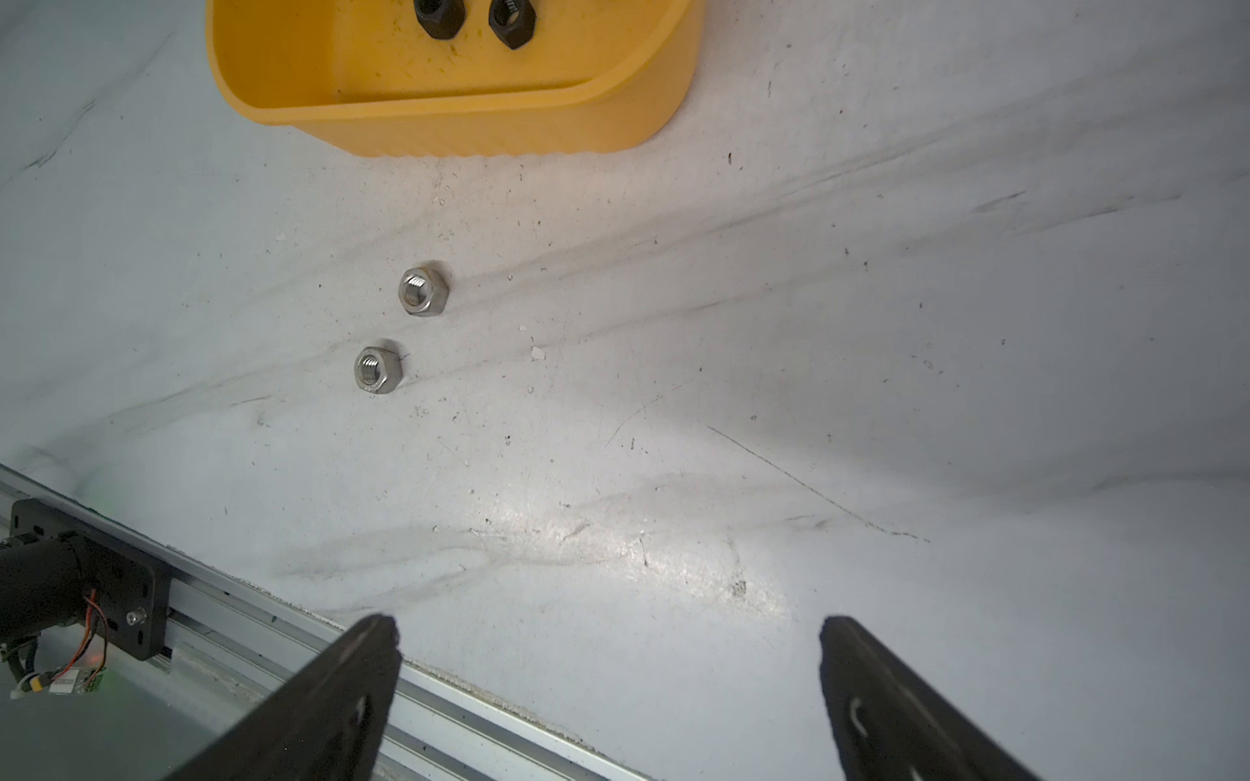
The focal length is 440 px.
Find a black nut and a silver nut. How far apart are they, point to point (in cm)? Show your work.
Black nut: at (514, 30), depth ≈ 22.2 cm
Silver nut: at (423, 288), depth ≈ 25.3 cm
Gap across the image ≈ 13.0 cm
Depth gap = 25.3 − 22.2 = 3.1 cm
Distance = √(gap across the image² + depth gap²) = √(13.0² + 3.1²) = 13.4 cm
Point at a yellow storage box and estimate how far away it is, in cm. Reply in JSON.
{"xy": [340, 69], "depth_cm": 26.7}
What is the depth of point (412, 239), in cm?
25.7
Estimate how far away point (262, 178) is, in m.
0.295
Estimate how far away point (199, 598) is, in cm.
32.0
